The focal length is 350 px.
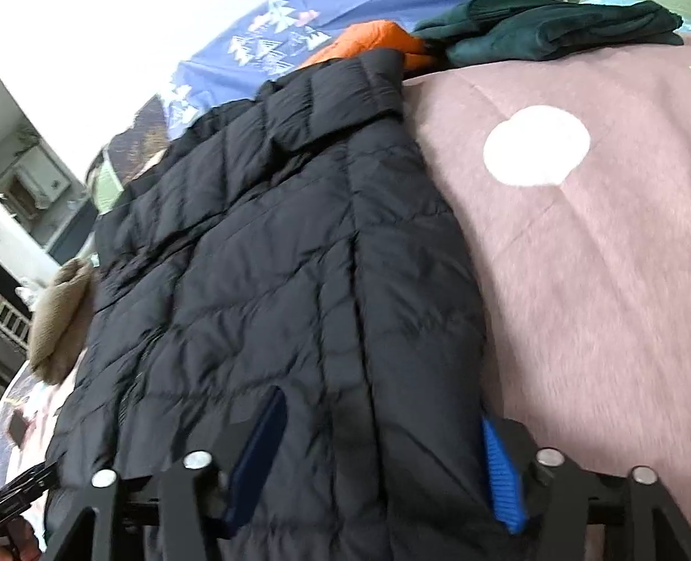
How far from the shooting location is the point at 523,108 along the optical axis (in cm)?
18.1

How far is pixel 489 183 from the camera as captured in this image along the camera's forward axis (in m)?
0.162

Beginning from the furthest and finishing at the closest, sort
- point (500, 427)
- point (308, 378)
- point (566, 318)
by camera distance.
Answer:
point (308, 378), point (566, 318), point (500, 427)

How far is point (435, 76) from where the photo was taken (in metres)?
0.329

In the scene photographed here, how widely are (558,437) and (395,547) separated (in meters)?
0.061

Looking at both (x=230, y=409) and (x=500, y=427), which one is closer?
(x=500, y=427)

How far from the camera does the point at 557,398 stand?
91 millimetres

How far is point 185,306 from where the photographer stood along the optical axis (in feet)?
0.797

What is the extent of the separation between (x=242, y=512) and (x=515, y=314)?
4.34 inches

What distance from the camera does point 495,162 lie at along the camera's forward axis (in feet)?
0.550

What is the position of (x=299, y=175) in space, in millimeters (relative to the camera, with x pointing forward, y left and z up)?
(248, 35, 79)

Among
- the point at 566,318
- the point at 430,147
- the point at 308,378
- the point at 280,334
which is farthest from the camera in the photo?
the point at 430,147

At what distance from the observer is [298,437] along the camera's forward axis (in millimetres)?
120

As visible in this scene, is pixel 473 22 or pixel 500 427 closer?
pixel 500 427

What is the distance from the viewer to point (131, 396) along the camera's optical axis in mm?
189

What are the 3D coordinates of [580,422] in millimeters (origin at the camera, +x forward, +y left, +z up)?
(81, -72, -43)

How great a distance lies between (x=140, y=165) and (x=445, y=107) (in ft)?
4.782

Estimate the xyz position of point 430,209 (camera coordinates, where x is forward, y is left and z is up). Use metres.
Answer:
(0.160, -0.040, 0.035)

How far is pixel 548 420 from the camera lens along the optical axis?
8.9 cm

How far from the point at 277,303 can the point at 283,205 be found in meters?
0.082

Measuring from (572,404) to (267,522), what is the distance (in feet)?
0.379

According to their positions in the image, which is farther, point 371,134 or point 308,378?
point 371,134

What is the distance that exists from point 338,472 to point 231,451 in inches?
1.75
